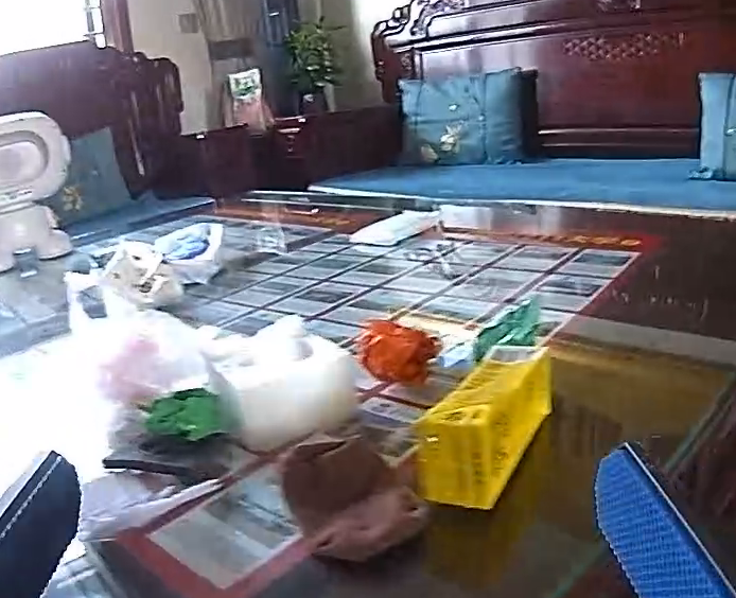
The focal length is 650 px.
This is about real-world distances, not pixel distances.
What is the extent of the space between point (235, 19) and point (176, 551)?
9.215 ft

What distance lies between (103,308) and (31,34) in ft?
8.059

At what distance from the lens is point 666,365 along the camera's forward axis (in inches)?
18.15

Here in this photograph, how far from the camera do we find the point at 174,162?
7.813ft

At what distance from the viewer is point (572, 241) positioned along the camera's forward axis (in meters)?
0.828

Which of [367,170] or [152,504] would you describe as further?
[367,170]

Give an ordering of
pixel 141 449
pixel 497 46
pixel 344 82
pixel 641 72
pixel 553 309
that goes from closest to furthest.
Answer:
1. pixel 141 449
2. pixel 553 309
3. pixel 641 72
4. pixel 497 46
5. pixel 344 82

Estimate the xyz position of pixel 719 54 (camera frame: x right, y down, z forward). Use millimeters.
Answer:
(999, -671, 1551)

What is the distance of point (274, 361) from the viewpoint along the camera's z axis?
463 mm

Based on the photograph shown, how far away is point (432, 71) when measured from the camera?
7.738 feet

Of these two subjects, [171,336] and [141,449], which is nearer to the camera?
[141,449]

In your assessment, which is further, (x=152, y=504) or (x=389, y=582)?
(x=152, y=504)

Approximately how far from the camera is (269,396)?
0.420 meters

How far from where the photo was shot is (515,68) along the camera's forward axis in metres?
2.045

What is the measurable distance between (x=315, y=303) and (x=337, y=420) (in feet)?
0.939

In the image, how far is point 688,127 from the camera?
1691mm

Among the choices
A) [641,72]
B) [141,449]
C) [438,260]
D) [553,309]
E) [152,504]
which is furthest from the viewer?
[641,72]

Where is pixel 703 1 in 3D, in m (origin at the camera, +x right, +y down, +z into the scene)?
(0.964, -0.825, 1.533)

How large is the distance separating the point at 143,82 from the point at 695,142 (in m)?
2.054

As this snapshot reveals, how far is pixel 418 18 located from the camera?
2.330m

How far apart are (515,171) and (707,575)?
194.7cm

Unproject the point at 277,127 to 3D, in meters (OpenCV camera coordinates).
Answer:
(-0.316, -0.600, 2.220)

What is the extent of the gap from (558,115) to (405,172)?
1.790ft
